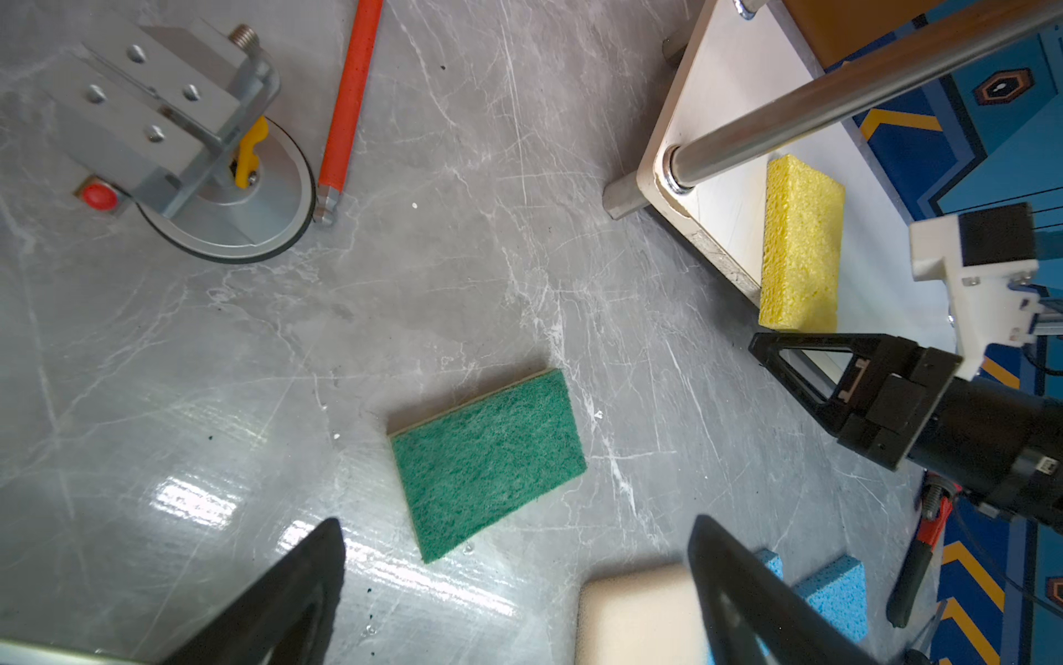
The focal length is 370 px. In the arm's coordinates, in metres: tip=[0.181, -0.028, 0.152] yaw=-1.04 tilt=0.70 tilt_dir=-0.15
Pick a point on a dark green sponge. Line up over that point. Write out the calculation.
Dark green sponge: at (488, 461)
Where the gripper would land: (416, 439)
Error right in the picture ≈ 0.041 m
Error up in the picture ≈ -0.017 m
Picture right, in the arm's axes = (cos(yaw), sin(yaw)) = (cos(-1.04), sin(-1.04)) = (0.506, -0.862)
Picture up, in the arm's axes = (-sin(yaw), cos(yaw)) = (0.862, 0.506)
Move = error right * picture right + error up * picture up = 0.041 * (0.506, -0.862) + (-0.017) * (0.862, 0.506) = (0.006, -0.044) m
Goal = tip + move = (0.181, -0.028) + (0.006, -0.044) = (0.187, -0.072) m
Distance to move = sqrt(0.006^2 + (-0.044)^2) = 0.044 m
Already lined up (within 0.02 m)? 0.044 >= 0.02, so no
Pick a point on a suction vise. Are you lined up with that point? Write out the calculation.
Suction vise: at (173, 133)
Where the gripper would land: (416, 439)
Error right in the picture ≈ -0.087 m
Error up in the picture ≈ 0.106 m
Picture right, in the arm's axes = (cos(yaw), sin(yaw)) = (cos(-1.04), sin(-1.04)) = (0.506, -0.862)
Picture up, in the arm's axes = (-sin(yaw), cos(yaw)) = (0.862, 0.506)
Move = error right * picture right + error up * picture up = -0.087 * (0.506, -0.862) + 0.106 * (0.862, 0.506) = (0.047, 0.129) m
Goal = tip + move = (0.181, -0.028) + (0.047, 0.129) = (0.228, 0.101) m
Distance to move = sqrt(0.047^2 + 0.129^2) = 0.137 m
Lined up (within 0.02 m)? 0.137 >= 0.02, so no
